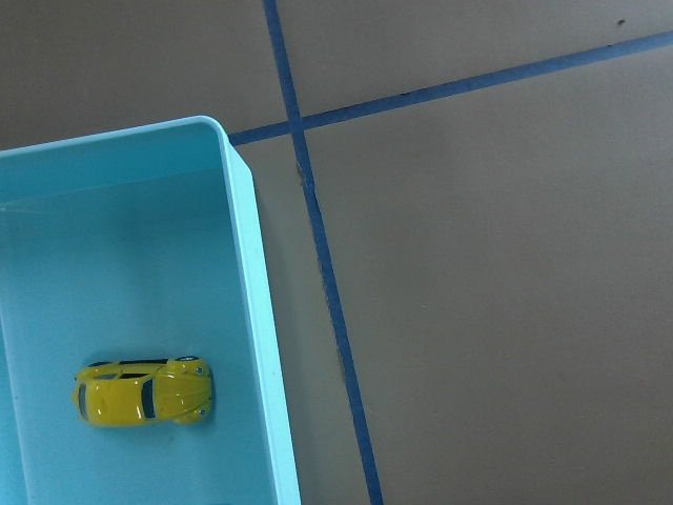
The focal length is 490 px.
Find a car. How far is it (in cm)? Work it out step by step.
Position in the image: (139, 391)
Edges: (71, 395), (211, 388)
Apparent size = sqrt((211 - 71)^2 + (395 - 388)^2) = 140 px
Physical size ≈ 10.3 cm
Depth = focal length * physical size / apparent size = 490 * 10.3 / 140 = 36.0 cm
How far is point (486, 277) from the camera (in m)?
0.375
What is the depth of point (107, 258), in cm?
38.8
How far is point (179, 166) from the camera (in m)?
0.372
